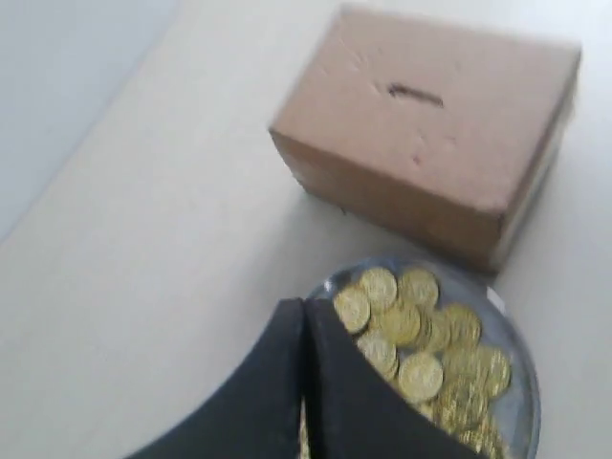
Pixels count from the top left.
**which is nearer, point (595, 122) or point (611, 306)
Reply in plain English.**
From the camera's viewpoint, the closer of point (595, 122) and point (611, 306) is point (611, 306).

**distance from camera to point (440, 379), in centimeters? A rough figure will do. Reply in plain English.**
Looking through the camera, point (440, 379) is about 35 cm away.

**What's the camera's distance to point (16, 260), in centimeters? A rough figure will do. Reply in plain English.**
Measured from the camera, point (16, 260) is 58 cm away.

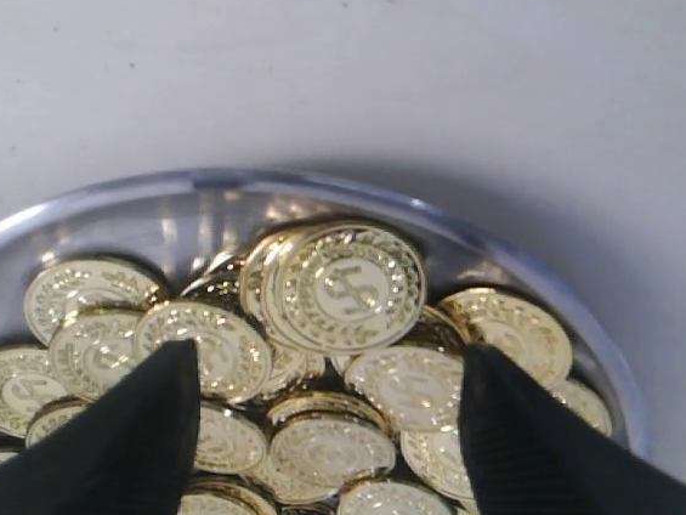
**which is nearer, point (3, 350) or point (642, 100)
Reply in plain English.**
From the camera's viewpoint, the closer of point (3, 350) and point (642, 100) is point (642, 100).

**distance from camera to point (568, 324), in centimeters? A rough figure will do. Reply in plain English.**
Looking through the camera, point (568, 324) is about 13 cm away.

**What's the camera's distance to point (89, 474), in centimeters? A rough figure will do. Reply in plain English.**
Measured from the camera, point (89, 474) is 7 cm away.

